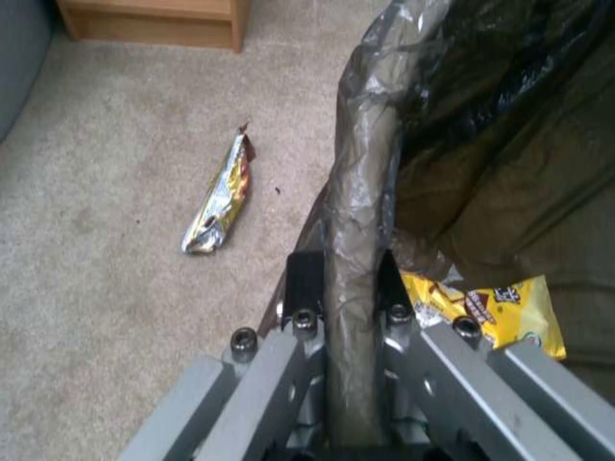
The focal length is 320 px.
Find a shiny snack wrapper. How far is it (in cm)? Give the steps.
Pixel: (227, 191)
Opposite edges: (197, 253), (251, 144)
Size in the image = sqrt((251 - 197)^2 + (253 - 144)^2) = 122 px
True size: about 18.5 cm
Depth = focal length * true size / size in the image = 320 * 18.5 / 122 = 48.5 cm
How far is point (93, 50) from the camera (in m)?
0.702
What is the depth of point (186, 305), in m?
0.418
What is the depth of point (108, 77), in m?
0.661
